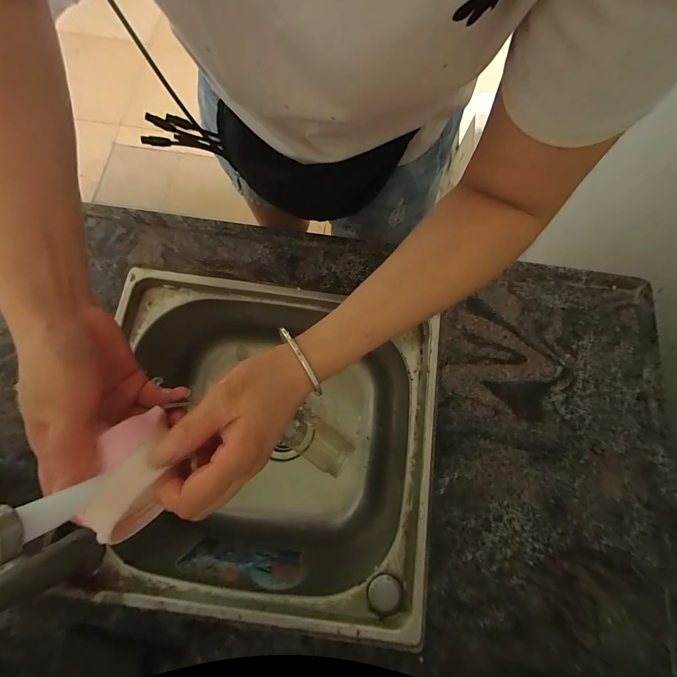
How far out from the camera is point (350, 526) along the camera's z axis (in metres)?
0.466

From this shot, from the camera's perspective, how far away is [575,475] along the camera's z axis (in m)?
0.362

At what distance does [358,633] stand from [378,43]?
0.494 metres

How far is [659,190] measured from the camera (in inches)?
18.73

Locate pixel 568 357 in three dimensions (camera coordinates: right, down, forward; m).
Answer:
(0.292, 0.024, 0.395)

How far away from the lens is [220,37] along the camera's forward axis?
19.3 cm

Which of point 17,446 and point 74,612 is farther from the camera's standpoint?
point 17,446

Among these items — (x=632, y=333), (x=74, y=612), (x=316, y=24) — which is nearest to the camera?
(x=316, y=24)

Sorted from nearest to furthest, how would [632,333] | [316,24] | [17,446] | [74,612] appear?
[316,24]
[74,612]
[17,446]
[632,333]

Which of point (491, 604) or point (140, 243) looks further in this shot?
point (140, 243)

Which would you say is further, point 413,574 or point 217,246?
point 217,246

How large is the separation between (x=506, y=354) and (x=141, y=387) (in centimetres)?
40.1

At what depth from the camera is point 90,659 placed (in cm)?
29.7

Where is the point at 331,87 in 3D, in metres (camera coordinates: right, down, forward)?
(-0.004, -0.169, 0.209)

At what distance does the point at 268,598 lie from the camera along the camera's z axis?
343 mm

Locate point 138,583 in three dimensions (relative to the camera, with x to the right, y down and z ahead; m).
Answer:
(-0.216, 0.265, 0.335)

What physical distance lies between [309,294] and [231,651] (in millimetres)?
396

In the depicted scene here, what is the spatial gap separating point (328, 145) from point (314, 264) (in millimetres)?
139

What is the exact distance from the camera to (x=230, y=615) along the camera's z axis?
0.327 meters

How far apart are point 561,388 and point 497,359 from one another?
0.272ft

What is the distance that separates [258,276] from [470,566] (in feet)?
1.386

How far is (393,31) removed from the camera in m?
0.163

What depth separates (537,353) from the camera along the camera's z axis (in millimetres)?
396
